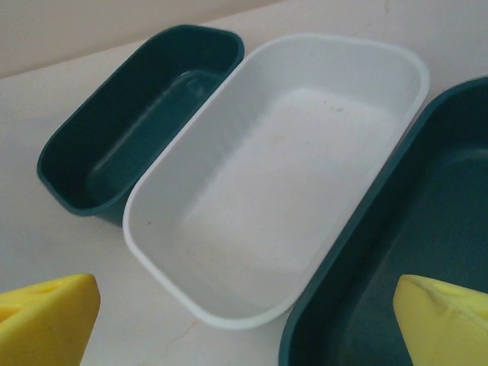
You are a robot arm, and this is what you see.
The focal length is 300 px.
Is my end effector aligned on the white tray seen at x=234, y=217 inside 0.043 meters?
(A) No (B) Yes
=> (A) No
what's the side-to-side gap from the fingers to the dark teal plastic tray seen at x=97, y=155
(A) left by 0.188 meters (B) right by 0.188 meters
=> (A) left by 0.188 meters
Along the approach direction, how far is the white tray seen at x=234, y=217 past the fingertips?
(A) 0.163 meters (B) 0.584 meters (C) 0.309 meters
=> (A) 0.163 meters
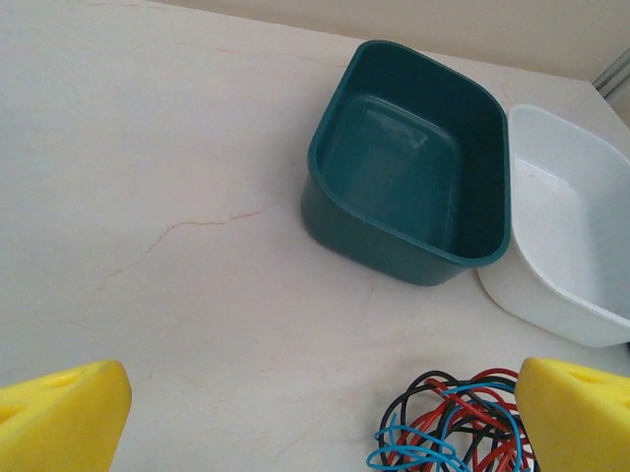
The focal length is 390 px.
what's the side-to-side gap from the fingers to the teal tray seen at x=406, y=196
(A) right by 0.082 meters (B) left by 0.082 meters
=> (A) right by 0.082 meters
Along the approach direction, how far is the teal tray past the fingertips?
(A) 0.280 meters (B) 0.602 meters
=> (A) 0.280 meters
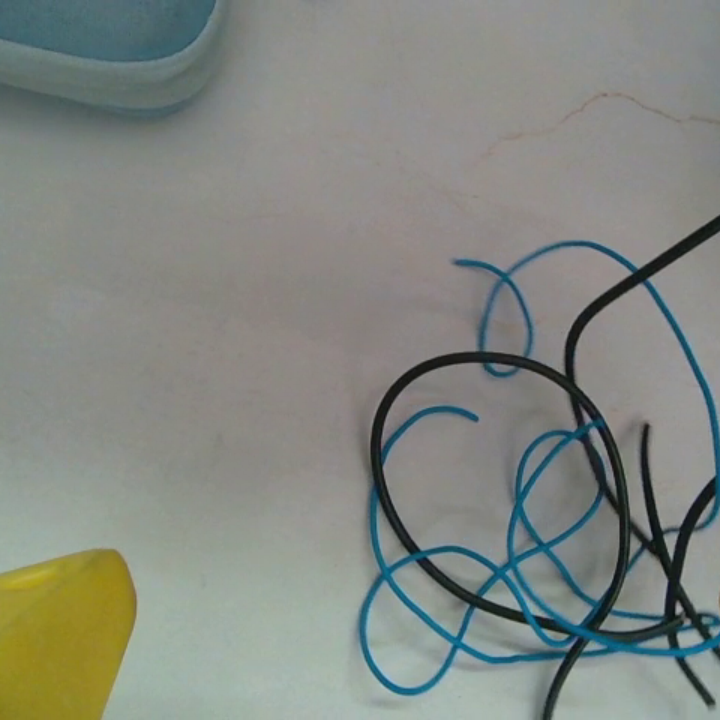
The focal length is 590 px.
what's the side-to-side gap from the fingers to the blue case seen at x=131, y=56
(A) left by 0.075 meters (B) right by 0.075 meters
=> (A) left by 0.075 meters
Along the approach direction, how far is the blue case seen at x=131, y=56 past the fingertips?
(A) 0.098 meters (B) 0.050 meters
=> (A) 0.098 meters
